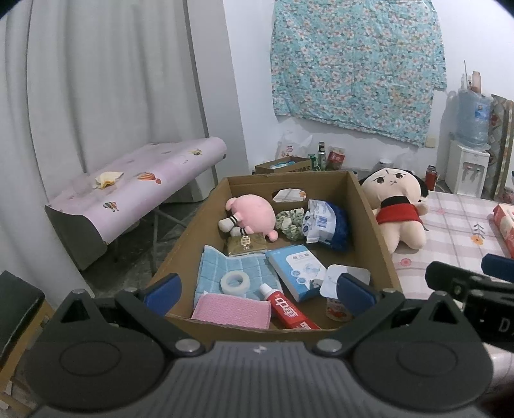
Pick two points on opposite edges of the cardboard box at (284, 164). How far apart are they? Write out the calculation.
Actual size ≈ 37.8 cm
Edge pixels: (255, 166), (311, 163)
Apparent size = √((311 − 255)² + (166 − 163)²) = 56 px
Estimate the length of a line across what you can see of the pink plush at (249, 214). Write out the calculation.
Actual size ≈ 8.7 cm
Edge pixels: (247, 234), (253, 194)
Apparent size = √((253 − 247)² + (234 − 194)²) = 40 px
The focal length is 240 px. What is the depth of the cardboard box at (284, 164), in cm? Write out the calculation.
Distance = focal length × actual size / apparent size = 240 × 37.8 / 56 = 162.0 cm
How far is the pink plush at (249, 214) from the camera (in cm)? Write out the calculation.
Distance = focal length × actual size / apparent size = 240 × 8.7 / 40 = 52.2 cm
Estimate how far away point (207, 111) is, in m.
1.50
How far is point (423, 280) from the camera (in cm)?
31.9
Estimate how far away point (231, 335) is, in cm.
21.4
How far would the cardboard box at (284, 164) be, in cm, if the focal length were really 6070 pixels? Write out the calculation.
Distance = focal length × actual size / apparent size = 6070 × 37.8 / 56 = 4097.2 cm
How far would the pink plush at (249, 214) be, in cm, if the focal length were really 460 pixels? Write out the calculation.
Distance = focal length × actual size / apparent size = 460 × 8.7 / 40 = 100.0 cm
